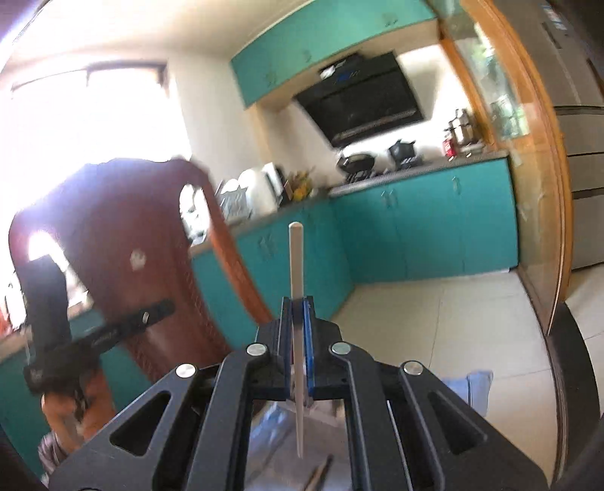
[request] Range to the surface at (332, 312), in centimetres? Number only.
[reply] 155.7
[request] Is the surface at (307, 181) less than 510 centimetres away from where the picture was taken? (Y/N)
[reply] Y
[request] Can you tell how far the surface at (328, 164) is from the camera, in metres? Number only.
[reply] 2.087
